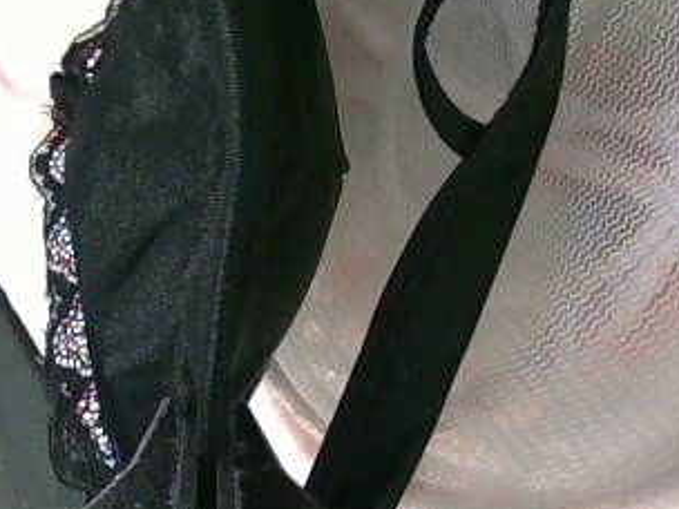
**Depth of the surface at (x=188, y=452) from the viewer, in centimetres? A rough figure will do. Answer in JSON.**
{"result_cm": 11}

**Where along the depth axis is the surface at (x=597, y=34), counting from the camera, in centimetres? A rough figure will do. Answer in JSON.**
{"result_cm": 16}

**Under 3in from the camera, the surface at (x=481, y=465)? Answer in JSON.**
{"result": false}

